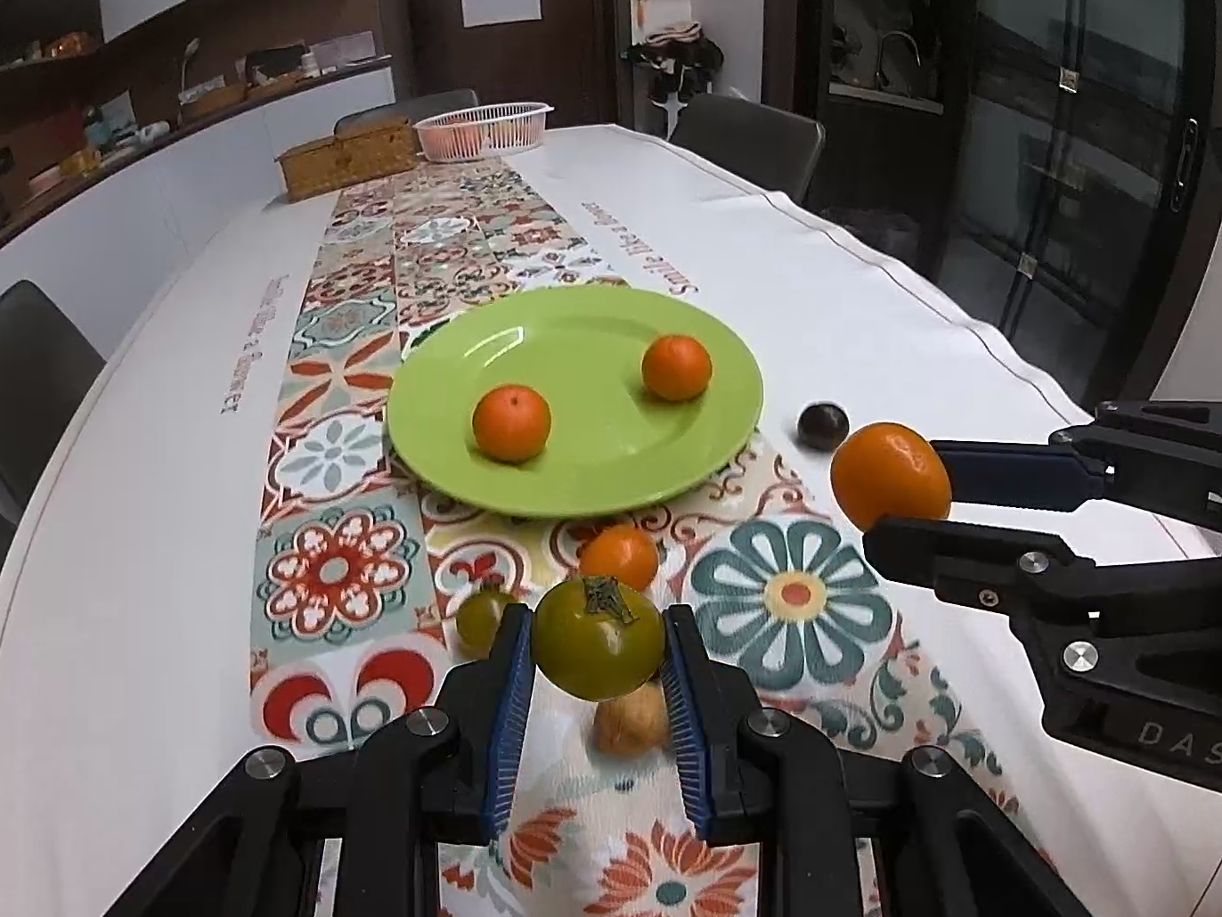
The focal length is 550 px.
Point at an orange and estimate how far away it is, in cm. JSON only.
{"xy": [887, 468], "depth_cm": 12.8}
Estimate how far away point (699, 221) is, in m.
0.553
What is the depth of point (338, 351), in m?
0.393
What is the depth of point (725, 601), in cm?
22.9
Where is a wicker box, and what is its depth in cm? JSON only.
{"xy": [378, 151], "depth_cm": 80.6}
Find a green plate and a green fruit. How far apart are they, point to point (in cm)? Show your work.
Green plate: at (620, 448), depth ≈ 29.1 cm
Green fruit: at (595, 637), depth ≈ 10.5 cm
Offset across the image ≈ 5.0 cm
Depth offset = 29.1 - 10.5 = 18.6 cm
Distance = √(offset across the image² + depth offset²) = √(5.0² + 18.6²) = 19.3 cm
